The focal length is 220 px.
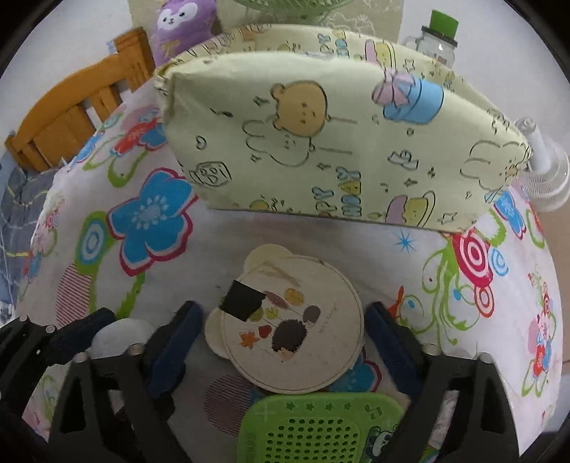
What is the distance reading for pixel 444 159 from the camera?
75mm

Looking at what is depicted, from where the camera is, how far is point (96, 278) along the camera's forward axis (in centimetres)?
12.0

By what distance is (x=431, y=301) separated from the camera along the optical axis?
11.4cm

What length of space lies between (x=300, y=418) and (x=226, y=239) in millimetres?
111

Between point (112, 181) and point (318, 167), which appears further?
point (112, 181)

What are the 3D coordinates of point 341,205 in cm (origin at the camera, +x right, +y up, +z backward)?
(3.2, 2.2, -11.9)

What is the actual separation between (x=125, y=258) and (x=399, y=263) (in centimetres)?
18.8

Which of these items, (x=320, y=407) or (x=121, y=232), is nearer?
(x=320, y=407)

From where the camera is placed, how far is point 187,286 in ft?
0.394

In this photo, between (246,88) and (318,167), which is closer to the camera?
(246,88)

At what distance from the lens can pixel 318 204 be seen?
0.398 ft

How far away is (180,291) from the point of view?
11.9 cm

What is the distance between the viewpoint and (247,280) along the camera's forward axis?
0.114m

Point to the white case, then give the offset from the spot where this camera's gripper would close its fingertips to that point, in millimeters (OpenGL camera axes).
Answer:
[118, 337], offset (-89, -13, 45)

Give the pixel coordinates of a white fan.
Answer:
(545, 177)

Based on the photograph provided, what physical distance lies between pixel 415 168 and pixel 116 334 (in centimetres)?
17.2

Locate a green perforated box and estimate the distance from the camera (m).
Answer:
(320, 427), 0.079 m

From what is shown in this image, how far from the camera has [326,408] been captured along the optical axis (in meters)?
0.083

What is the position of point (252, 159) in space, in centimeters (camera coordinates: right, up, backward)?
(-1.4, 3.8, -9.4)

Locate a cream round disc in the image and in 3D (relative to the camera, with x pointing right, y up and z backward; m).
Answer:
[292, 327], at (0.005, -0.041, -0.103)

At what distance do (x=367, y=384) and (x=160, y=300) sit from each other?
130mm
